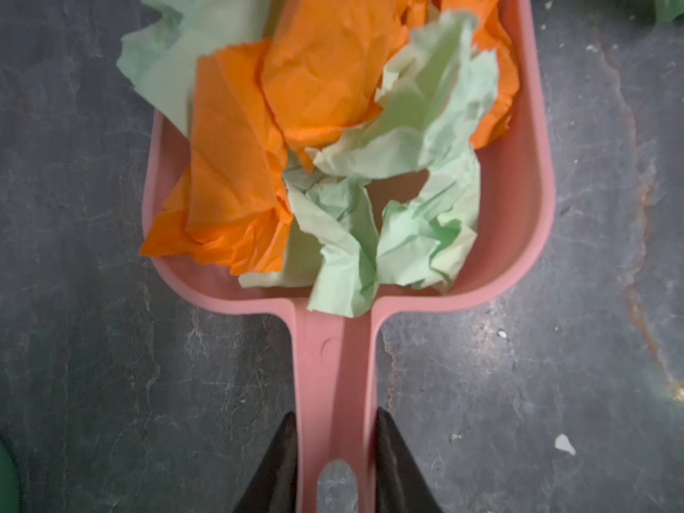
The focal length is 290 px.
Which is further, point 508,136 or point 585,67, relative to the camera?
point 585,67

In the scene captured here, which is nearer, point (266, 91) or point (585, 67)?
point (266, 91)

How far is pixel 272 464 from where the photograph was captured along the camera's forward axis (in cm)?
6.9

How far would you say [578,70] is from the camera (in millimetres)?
134

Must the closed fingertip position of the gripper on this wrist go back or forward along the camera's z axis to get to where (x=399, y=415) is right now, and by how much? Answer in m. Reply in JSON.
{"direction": "forward", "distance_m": 0.042}

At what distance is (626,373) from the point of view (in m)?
0.134

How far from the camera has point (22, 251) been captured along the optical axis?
13.8cm

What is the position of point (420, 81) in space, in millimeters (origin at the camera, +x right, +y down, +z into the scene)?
(21, -44, 78)

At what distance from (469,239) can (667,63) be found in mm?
137

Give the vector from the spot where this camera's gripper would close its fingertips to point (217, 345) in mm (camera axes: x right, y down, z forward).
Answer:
(-58, -12, 43)

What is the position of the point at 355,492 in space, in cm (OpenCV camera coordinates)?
(0.7, 10.6, 13.5)

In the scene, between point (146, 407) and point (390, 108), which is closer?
point (390, 108)

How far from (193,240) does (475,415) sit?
14.0 centimetres

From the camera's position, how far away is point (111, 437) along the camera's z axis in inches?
5.40

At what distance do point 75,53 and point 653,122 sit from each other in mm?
272

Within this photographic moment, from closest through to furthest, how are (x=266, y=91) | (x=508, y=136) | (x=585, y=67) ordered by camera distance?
(x=266, y=91), (x=508, y=136), (x=585, y=67)

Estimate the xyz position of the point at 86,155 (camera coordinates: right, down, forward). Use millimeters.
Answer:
(-123, -45, 137)

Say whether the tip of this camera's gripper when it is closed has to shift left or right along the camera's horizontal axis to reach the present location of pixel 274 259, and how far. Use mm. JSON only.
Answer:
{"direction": "left", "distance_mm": 20}

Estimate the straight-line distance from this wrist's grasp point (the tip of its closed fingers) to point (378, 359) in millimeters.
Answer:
47

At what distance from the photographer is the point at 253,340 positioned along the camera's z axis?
13.6 cm

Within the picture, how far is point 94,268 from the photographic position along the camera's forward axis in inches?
5.40

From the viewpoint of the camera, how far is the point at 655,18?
0.438 feet

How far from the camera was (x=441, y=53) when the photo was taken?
0.077 meters

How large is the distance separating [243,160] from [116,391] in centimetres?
13.4

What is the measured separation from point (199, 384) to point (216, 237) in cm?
8.5

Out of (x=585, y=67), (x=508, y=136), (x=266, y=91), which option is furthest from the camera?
(x=585, y=67)

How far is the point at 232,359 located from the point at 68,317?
8.3 cm
